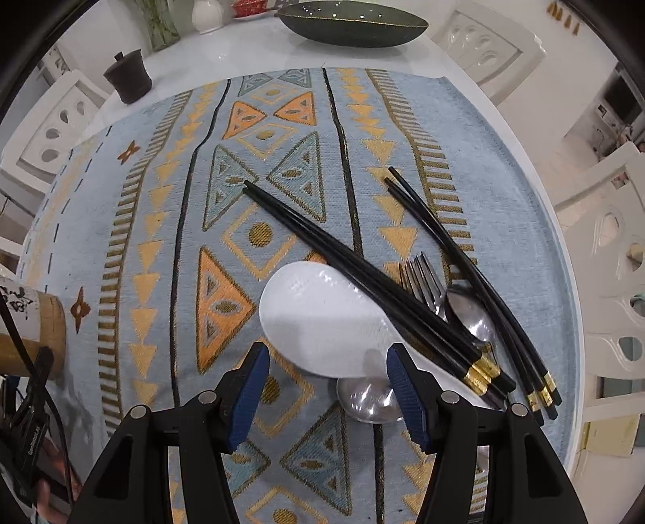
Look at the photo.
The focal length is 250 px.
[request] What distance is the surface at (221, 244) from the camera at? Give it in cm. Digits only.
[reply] 16.8
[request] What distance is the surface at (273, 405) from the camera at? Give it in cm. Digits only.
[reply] 14.1
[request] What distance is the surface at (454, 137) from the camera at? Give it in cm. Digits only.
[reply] 20.2
